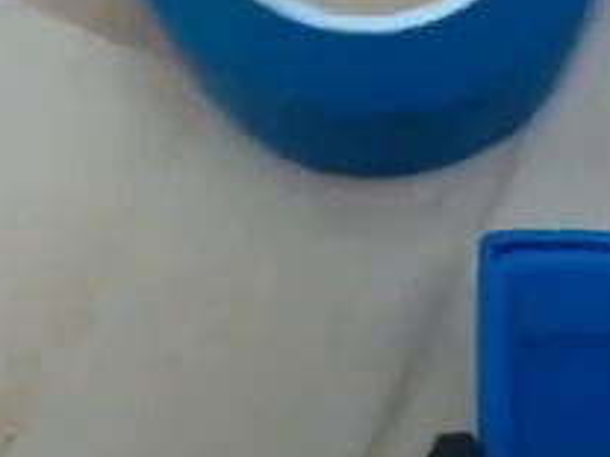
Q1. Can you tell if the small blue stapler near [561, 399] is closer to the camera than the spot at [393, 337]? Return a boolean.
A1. true

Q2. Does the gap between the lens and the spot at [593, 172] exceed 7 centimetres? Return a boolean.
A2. true

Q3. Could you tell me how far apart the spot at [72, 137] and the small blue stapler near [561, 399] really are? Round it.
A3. Somewhere around 8 centimetres.

